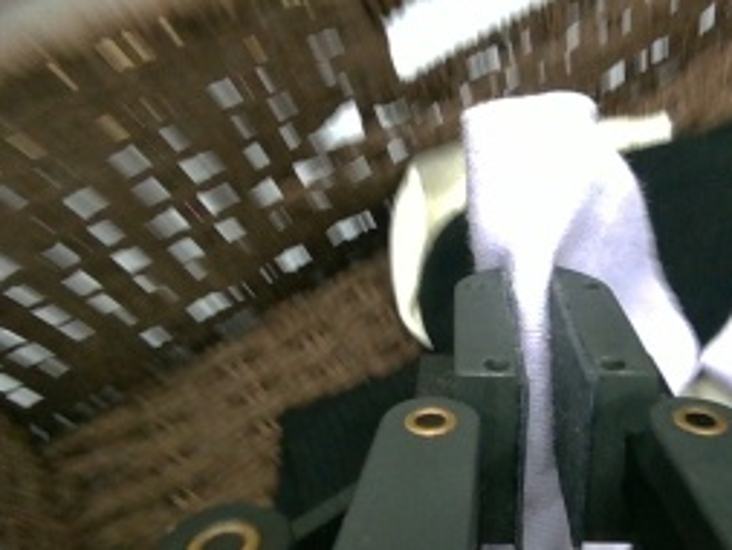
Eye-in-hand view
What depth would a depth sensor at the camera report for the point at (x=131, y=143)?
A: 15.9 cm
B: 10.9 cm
A: 15.9 cm
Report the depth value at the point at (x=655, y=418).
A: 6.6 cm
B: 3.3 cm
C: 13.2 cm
A: 6.6 cm
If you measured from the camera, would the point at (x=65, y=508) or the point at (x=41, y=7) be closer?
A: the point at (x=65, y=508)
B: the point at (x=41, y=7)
A: the point at (x=65, y=508)
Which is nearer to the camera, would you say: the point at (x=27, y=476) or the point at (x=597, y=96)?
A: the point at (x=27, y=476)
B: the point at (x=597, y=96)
A: the point at (x=27, y=476)
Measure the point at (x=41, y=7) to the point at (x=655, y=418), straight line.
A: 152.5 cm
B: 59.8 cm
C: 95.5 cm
A: 152.5 cm
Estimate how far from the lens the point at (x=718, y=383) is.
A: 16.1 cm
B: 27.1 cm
A: 16.1 cm
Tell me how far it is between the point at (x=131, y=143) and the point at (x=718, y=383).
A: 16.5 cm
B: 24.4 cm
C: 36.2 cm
A: 16.5 cm
